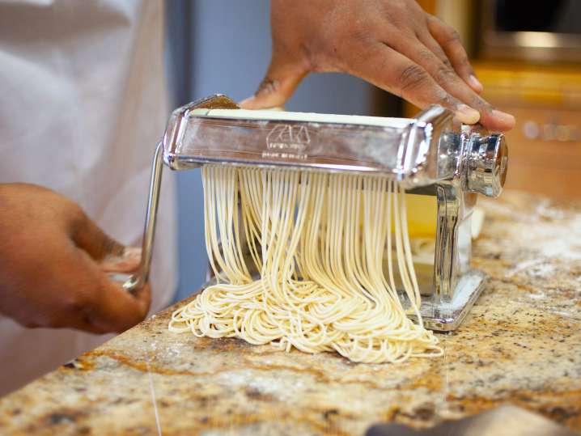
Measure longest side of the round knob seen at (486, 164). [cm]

3.8 cm

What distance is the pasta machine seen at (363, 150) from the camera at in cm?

62.9 cm

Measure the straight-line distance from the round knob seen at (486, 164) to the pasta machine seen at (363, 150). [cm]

9.2 cm

